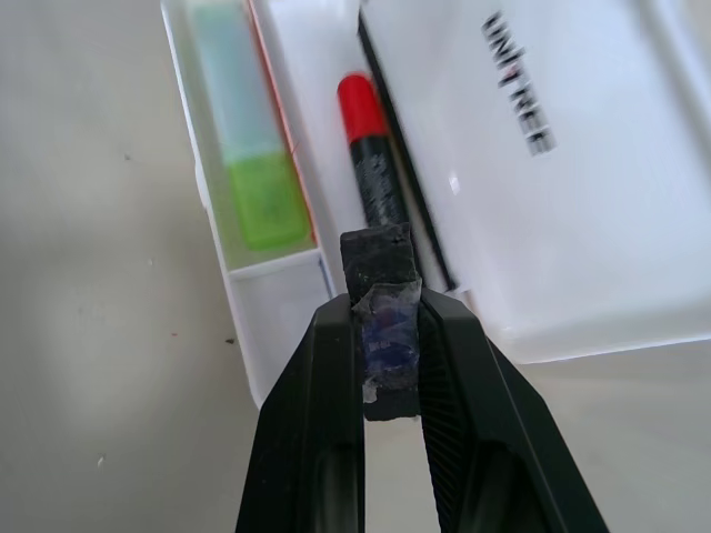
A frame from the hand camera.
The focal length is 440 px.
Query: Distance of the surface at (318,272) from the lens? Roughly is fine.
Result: ~18 cm
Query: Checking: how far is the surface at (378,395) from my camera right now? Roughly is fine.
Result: ~9 cm
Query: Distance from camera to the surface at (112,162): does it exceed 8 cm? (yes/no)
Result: Yes
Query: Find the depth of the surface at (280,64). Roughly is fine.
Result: ~20 cm
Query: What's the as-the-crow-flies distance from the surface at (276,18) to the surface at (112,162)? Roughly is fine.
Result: ~10 cm
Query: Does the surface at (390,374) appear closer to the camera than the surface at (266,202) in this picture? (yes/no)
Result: Yes
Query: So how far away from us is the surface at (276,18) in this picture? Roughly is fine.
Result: ~21 cm
